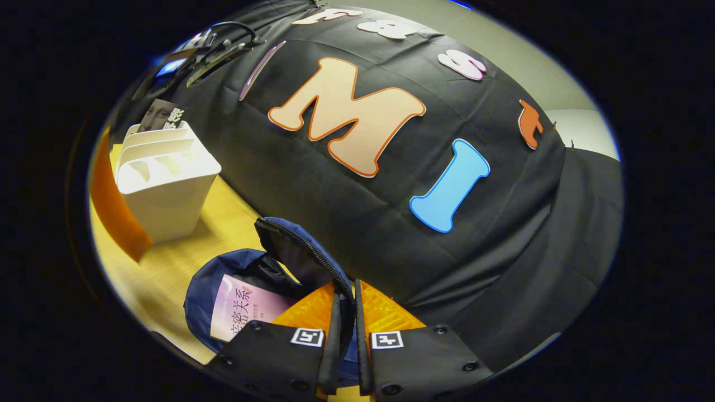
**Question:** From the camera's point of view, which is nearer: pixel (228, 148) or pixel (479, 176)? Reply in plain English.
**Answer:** Should be pixel (479, 176).

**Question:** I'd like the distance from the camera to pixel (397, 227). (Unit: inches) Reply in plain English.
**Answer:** Roughly 18.8 inches.

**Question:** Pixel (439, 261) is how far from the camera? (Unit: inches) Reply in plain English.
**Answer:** Estimated at 19.2 inches.

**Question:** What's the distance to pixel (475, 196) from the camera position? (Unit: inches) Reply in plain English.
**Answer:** The depth is 17.7 inches.

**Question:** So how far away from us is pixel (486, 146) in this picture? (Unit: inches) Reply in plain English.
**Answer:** Estimated at 16.5 inches.

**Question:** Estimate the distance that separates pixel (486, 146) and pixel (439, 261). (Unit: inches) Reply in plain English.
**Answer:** About 17.1 inches, straight-line.

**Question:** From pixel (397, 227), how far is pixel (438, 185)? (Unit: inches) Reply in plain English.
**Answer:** Estimated: 6.8 inches.

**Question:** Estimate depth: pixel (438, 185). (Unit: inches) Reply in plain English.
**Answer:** About 17.5 inches from the camera.

